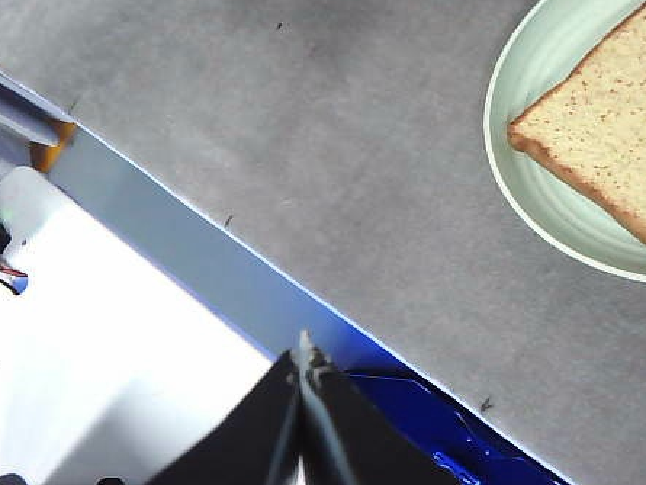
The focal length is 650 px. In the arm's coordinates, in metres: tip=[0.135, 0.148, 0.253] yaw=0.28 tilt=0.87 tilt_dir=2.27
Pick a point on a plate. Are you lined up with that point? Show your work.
Plate: at (524, 185)
Going straight down, the gripper lands at: (504, 459)
Gap right in the image: about 0.029 m
Gap up in the image: about 0.141 m
Image right, in the arm's axes = (cos(yaw), sin(yaw)) = (cos(0.28), sin(0.28)) = (0.961, 0.276)
Image up, in the arm's axes = (-sin(yaw), cos(yaw)) = (-0.276, 0.961)
Move = gap right * image right + gap up * image up = 0.029 * (0.961, 0.276) + 0.141 * (-0.276, 0.961) = (-0.011, 0.144) m
New position = tip + move = (0.135, 0.148) + (-0.011, 0.144) = (0.124, 0.292) m
Length of the move = sqrt((-0.011)^2 + 0.144^2) = 0.144 m
Lined up (within 0.02 m)? 0.144 >= 0.02, so no
